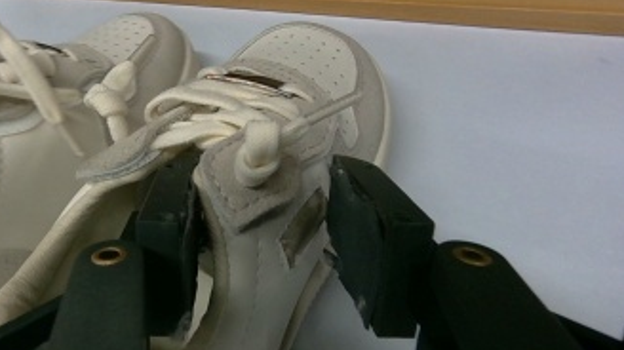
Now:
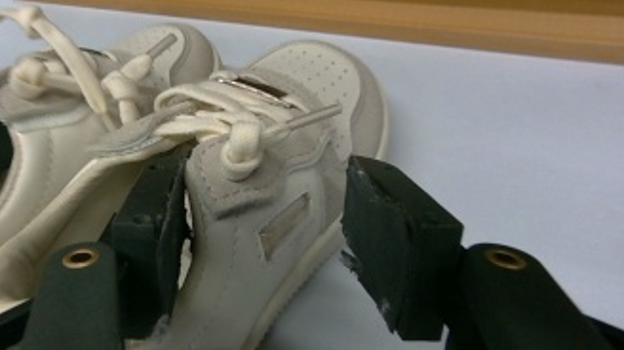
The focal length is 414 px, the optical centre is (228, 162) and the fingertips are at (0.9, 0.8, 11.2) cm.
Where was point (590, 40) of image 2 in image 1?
[594, 12]
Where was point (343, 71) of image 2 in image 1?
[336, 51]
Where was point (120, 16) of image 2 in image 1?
[101, 5]
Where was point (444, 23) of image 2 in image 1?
out of view
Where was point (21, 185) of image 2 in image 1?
out of view
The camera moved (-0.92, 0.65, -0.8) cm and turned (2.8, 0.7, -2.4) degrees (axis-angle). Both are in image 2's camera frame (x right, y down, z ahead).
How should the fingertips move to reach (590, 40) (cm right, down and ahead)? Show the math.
Same point in image 1: (594, 12)
Lens distortion: small
With the camera's turn undone = (594, 12) rotated by (-2.8, -0.7, 2.4) degrees = (585, 51)
Disparity in y = 51 − 40 = 11 px
Pixels from centre = 51 − 162 = -111 px
Depth = (focal length × move down − pixels from centre × move ahead) / disparity = (414 × 0.65 − (-111) × (-0.8)) / 11 = (269.1 − 88.8) / 11 = 180.3 / 11 = 16.4 cm
Right of the camera ≈ 14.5 cm
Down from the camera ≈ -4.9 cm
From the fingertips = (right, down, depth) − fingertips = (14.5, -4.9, 16.4) − (0.9, 0.8, 11.2) = (13.6, -5.7, 5.2) cm
If I closed now, would that point be between the fingertips? no
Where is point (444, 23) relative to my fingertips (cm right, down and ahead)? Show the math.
Same point in image 1: out of view, so can't triangulate
Estimated depth ≈ 19.8 cm
Right of the camera = (x − centre x) × depth / focal length = (444 − 228) × 19.8 / 414 = 10.3 cm
Down from the camera = (y − centre y) × depth / focal length = (23 − 162) × 19.8 / 414 = -6.6 cm
From the fingertips = (right, down, depth) − fingertips = (10.3, -6.6, 19.8) − (0.9, 0.8, 11.2) = (9.4, -7.4, 8.6) cm
If I closed now, would that point be between the fingertips? no
